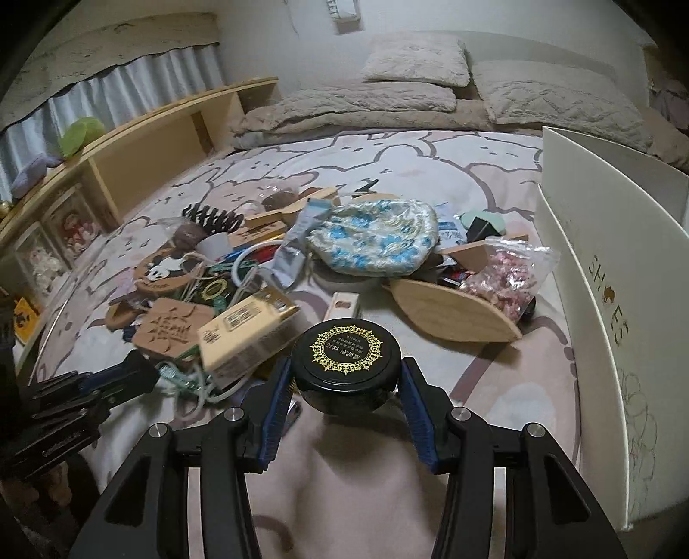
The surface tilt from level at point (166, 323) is 23 deg.
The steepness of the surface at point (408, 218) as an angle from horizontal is 27 deg.
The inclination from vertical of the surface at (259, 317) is 85 deg.
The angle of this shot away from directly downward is 51 deg.
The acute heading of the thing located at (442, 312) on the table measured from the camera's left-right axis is 41 deg.
